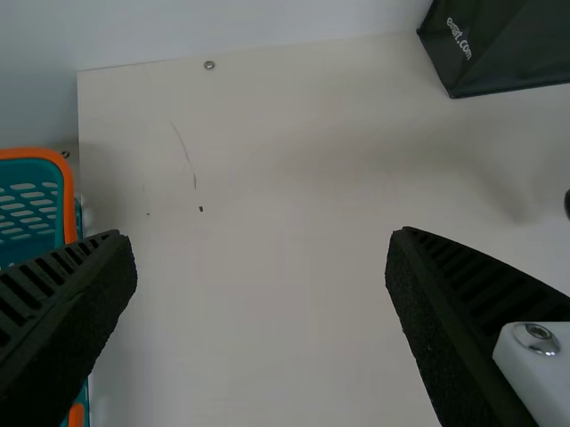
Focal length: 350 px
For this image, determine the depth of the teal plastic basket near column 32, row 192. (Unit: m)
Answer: 0.401 m
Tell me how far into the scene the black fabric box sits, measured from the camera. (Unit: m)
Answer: 0.423 m
